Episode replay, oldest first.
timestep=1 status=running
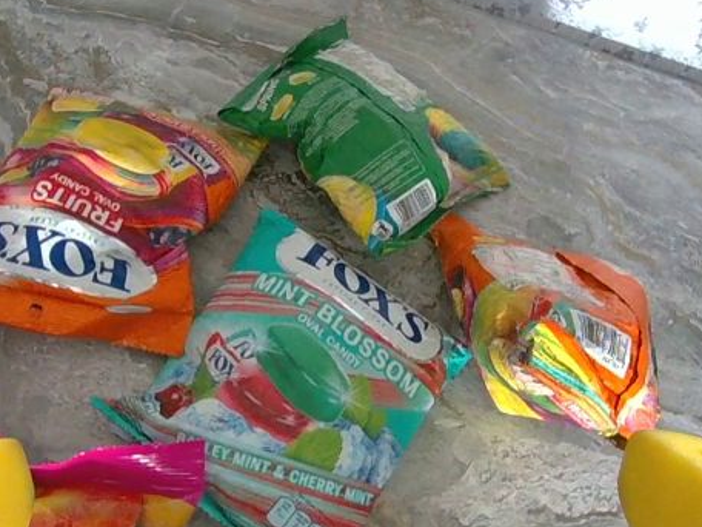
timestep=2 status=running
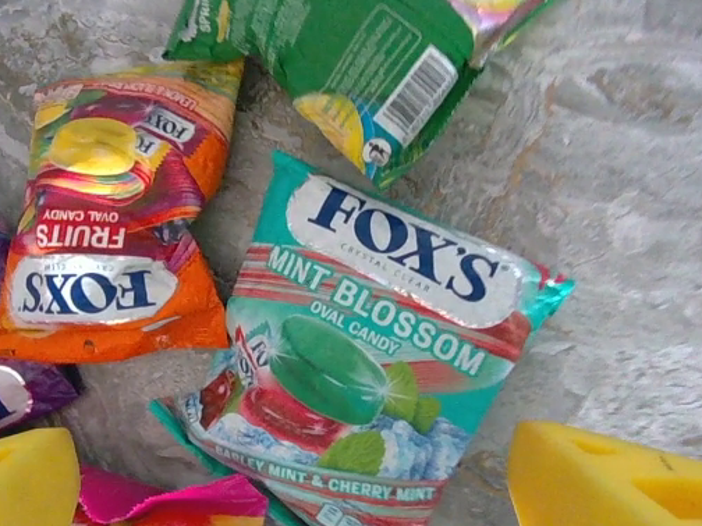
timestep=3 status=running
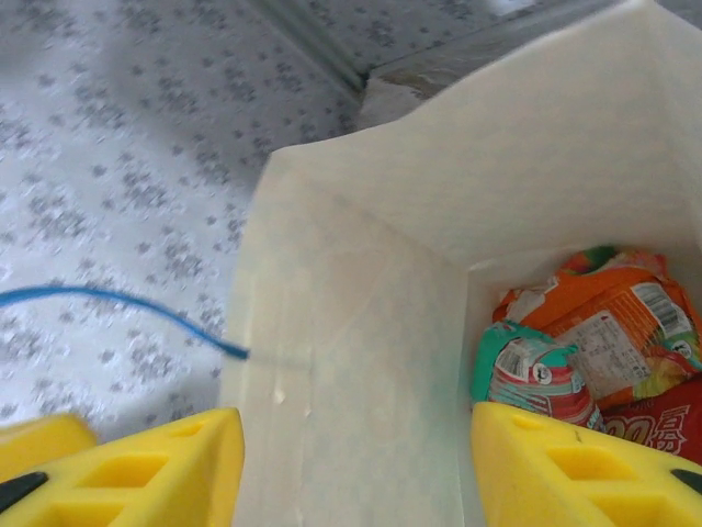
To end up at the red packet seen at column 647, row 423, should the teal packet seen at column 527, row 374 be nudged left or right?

right

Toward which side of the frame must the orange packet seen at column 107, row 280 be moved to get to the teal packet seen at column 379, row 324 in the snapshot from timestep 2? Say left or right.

right

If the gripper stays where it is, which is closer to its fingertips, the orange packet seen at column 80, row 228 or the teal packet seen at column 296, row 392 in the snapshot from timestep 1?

the teal packet

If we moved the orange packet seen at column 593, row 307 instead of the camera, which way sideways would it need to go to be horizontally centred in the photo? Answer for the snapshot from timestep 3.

left

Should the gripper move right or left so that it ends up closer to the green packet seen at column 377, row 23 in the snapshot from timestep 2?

right

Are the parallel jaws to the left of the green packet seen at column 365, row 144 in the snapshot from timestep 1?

yes

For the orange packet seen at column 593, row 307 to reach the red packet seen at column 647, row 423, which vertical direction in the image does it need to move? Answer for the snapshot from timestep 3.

down

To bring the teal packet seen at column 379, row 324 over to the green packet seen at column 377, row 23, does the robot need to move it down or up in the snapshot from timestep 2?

up

